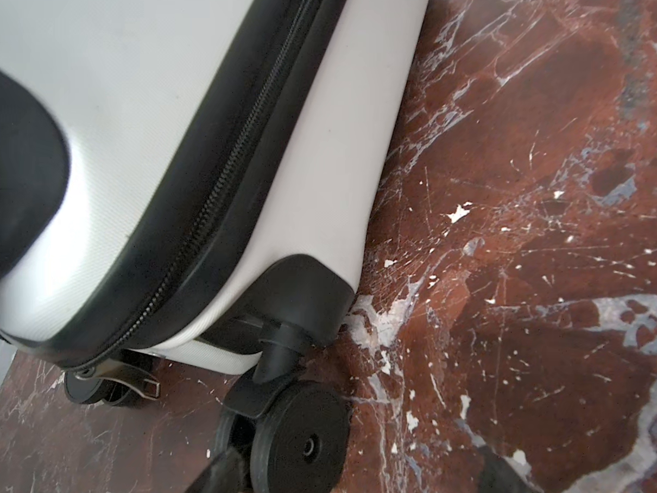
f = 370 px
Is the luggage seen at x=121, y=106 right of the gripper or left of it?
Left.
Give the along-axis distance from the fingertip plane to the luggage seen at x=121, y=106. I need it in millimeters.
60mm.
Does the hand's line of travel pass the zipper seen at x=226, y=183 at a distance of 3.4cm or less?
No.
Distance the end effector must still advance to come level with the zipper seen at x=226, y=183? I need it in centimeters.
6.9cm.
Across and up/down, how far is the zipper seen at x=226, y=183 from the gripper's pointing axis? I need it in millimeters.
Left: 44mm and up: 51mm.
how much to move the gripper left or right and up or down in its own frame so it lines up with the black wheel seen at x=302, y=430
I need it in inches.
Left: 0.9in and down: 2.3in.
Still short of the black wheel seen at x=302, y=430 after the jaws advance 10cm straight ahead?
No.
